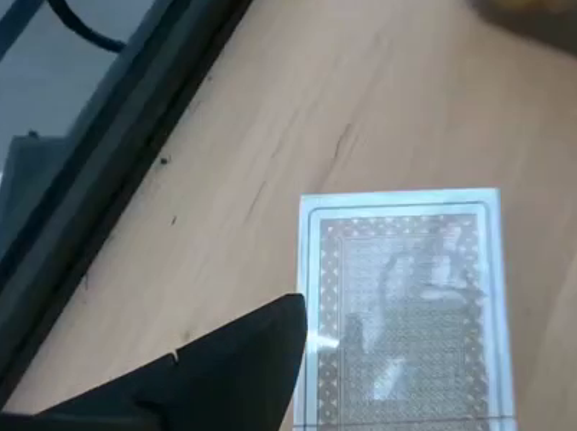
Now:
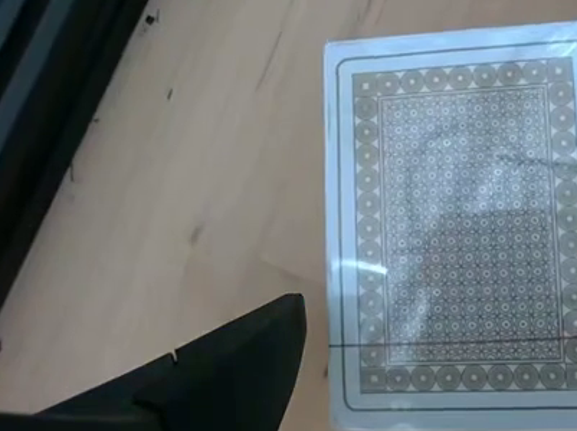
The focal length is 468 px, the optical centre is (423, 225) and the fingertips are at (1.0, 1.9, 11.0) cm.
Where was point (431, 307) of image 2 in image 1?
[372, 395]
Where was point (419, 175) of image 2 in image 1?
[366, 296]
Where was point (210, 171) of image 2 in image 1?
[203, 283]
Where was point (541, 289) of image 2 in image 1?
[453, 382]
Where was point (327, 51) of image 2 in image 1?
[302, 201]
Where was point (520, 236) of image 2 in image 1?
[438, 342]
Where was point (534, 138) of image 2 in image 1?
[449, 271]
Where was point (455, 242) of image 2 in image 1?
[391, 346]
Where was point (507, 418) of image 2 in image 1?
out of view
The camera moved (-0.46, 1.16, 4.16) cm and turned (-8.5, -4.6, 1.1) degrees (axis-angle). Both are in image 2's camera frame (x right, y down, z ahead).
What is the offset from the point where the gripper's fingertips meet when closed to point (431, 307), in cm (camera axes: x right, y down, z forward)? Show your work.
Match in image 1: (372, 395)
Lens distortion: small
Corrected for the turn = (372, 395) rotated by (8.5, 4.6, -1.1) degrees = (414, 320)
Disparity in x = 414 - 431 = -17 px
Pixels from centre = 414 - 423 = -9 px
Depth = (focal length * move right - pixels from centre * move ahead) / disparity = (468 * (-0.46) - (-9) * 4.16) / (-17) = (-215.28 - (-37.44)) / (-17) = -177.84 / (-17) = 10.5 cm
Right of the camera = (x - centre x) * depth / focal length = (431 - 423) * 10.5 / 468 = 0.2 cm
Down from the camera = (y - centre y) * depth / focal length = (307 - 225) * 10.5 / 468 = 1.8 cm
From the fingertips = (right, down, depth) - fingertips = (0.2, 1.8, 10.5) - (1.0, 1.9, 11.0) = (-0.8, -0.1, -0.5) cm
Between the fingers? yes
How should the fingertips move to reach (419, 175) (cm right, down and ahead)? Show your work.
Match in image 1: (366, 296)
Lens distortion: small
Corrected for the turn = (366, 296) rotated by (8.5, 4.6, -1.1) degrees = (405, 226)
Disparity in y = 226 - 175 = 51 px
Pixels from centre = 226 - 225 = 1 px
Depth = (focal length * move down - pixels from centre * move ahead) / disparity = (468 * 1.16 - 1 * 4.16) / 51 = (542.88 - 4.16) / 51 = 538.72 / 51 = 10.6 cm
Right of the camera = (x - centre x) * depth / focal length = (419 - 423) * 10.6 / 468 = -0.1 cm
Down from the camera = (y - centre y) * depth / focal length = (175 - 225) * 10.6 / 468 = -1.1 cm
From the fingertips = (right, down, depth) - fingertips = (-0.1, -1.1, 10.6) - (1.0, 1.9, 11.0) = (-1.1, -3.0, -0.4) cm
Between the fingers? no
